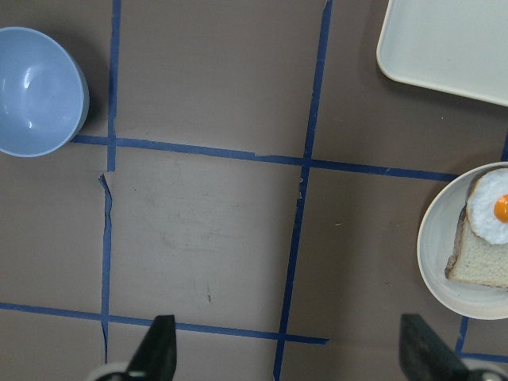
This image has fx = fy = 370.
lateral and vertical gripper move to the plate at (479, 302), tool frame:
10.9in right and 4.7in down
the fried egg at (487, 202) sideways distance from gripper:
10.2in right
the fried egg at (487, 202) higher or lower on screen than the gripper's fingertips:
higher
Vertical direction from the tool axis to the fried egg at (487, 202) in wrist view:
up
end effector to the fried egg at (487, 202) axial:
10.8in
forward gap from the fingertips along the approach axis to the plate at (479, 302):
11.9in
